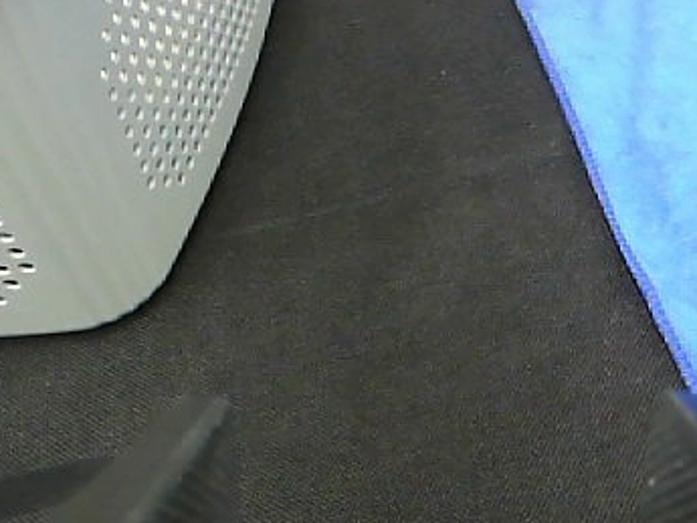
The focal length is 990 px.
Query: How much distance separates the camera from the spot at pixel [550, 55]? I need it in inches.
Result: It's 19.5 in away.
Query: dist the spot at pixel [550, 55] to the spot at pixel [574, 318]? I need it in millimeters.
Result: 158 mm or so.
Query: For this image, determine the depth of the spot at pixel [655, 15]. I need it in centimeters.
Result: About 50.0 cm.
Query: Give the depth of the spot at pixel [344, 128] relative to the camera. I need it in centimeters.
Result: Roughly 49.1 cm from the viewpoint.
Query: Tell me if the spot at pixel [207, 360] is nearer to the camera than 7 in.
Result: Nope.
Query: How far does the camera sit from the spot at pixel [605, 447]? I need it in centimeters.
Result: About 36.8 cm.
